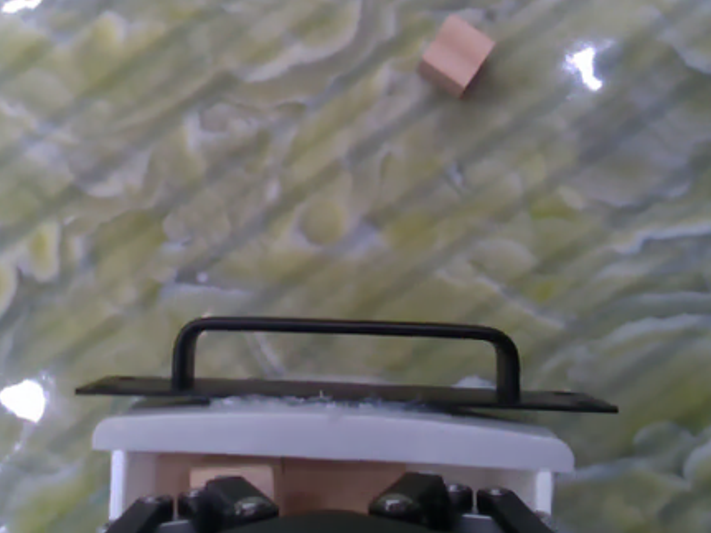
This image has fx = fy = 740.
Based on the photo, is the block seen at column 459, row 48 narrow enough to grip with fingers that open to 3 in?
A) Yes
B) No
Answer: A
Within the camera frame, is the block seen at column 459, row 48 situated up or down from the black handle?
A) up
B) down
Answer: A
